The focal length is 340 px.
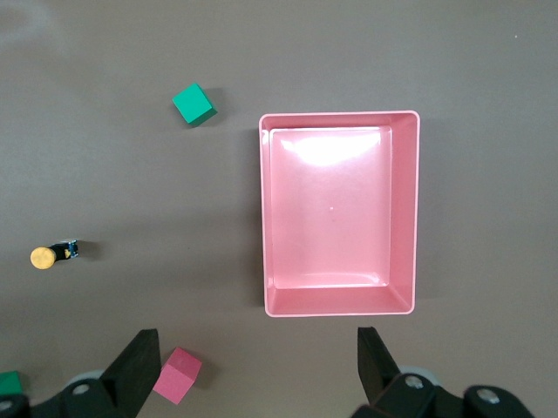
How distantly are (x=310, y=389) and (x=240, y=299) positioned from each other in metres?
0.236

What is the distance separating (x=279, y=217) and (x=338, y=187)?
121 mm

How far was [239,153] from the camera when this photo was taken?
0.612 meters

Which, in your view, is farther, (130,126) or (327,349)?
(327,349)

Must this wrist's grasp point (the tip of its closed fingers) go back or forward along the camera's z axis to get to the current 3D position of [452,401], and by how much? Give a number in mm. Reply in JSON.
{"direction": "back", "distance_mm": 62}

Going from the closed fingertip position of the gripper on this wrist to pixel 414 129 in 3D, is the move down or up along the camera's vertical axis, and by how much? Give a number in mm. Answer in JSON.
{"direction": "up", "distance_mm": 184}

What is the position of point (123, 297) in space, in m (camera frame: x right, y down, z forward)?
(-0.307, 0.170, 0.652)

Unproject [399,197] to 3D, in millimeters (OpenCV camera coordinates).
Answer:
(204, -23, 580)

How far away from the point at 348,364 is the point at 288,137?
45.6 cm

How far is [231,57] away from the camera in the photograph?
589 millimetres

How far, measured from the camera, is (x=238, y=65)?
590mm

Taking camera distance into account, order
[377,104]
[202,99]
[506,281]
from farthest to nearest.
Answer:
1. [506,281]
2. [377,104]
3. [202,99]

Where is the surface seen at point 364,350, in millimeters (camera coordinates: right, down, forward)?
(34, 57, 136)

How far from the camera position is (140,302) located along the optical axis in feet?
2.144

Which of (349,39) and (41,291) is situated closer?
(349,39)

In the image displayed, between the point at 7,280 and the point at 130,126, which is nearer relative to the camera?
the point at 130,126

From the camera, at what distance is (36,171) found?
621mm

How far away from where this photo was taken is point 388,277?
0.635m

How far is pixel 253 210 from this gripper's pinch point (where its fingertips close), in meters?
0.467

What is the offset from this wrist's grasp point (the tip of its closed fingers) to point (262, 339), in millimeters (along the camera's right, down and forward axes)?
(-25, 193, 496)

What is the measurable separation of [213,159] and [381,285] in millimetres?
392

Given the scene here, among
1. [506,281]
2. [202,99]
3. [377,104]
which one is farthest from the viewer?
[506,281]

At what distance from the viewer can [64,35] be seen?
58.8 cm

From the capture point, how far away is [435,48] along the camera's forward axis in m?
0.581

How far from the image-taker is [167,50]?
23.18 inches

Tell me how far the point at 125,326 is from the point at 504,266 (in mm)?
739

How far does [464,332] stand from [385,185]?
0.329m
